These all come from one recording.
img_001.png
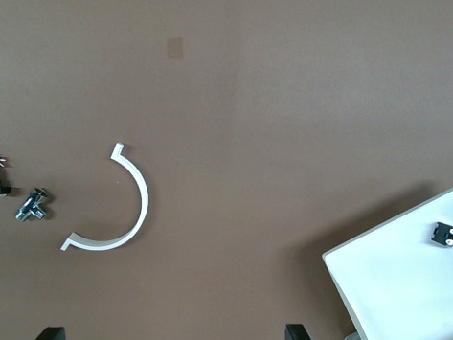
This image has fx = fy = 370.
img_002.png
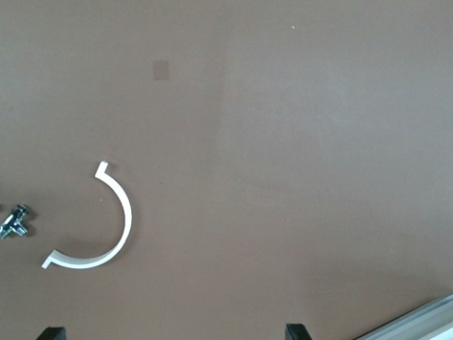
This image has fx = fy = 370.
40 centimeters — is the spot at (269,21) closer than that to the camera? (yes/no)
No.
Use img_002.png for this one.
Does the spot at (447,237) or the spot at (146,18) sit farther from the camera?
spot at (447,237)
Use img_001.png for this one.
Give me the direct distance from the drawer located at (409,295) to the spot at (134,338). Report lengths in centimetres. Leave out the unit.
45.6
